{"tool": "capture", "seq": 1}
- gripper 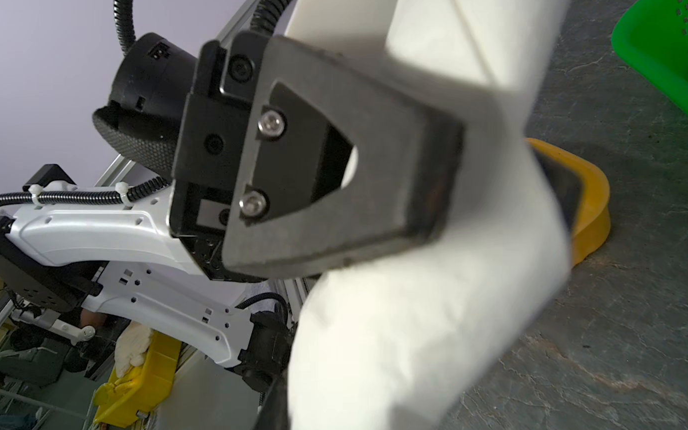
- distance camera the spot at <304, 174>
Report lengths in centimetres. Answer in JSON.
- {"result_cm": 9.0}
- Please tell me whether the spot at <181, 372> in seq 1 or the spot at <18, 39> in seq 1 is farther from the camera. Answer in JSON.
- {"result": "spot at <181, 372> in seq 1"}
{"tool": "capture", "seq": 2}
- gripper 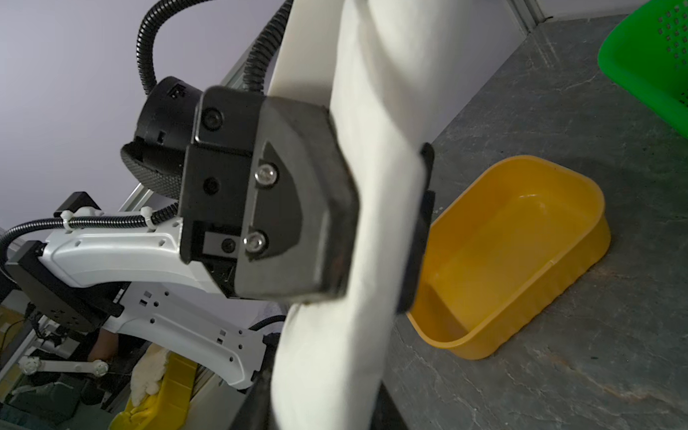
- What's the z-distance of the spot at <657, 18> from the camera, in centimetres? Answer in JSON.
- {"result_cm": 40.8}
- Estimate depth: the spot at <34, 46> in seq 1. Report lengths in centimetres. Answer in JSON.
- {"result_cm": 48.8}
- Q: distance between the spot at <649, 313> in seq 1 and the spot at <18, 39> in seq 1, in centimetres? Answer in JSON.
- {"result_cm": 87.0}
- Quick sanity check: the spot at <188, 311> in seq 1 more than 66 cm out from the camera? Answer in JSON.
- {"result": false}
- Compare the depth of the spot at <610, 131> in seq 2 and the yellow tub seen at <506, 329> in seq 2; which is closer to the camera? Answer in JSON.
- {"result": "yellow tub seen at <506, 329> in seq 2"}
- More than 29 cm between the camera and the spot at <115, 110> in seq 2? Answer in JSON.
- {"result": true}
